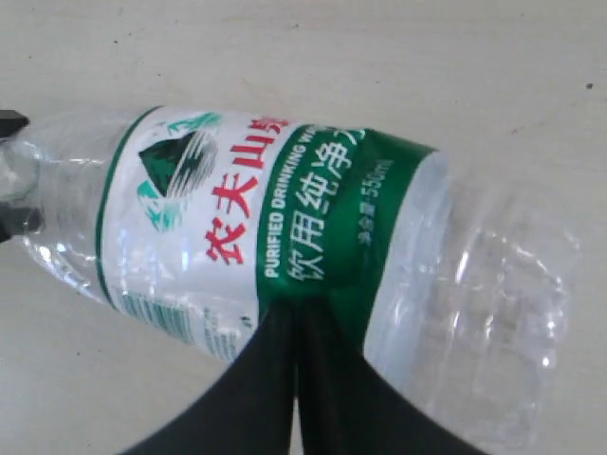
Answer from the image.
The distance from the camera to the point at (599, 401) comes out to 119 millimetres.
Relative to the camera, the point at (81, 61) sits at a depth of 215 millimetres.
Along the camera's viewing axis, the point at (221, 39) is 180 millimetres out.
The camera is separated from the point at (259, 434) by 62 millimetres.
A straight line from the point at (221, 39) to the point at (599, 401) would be 167 millimetres long.
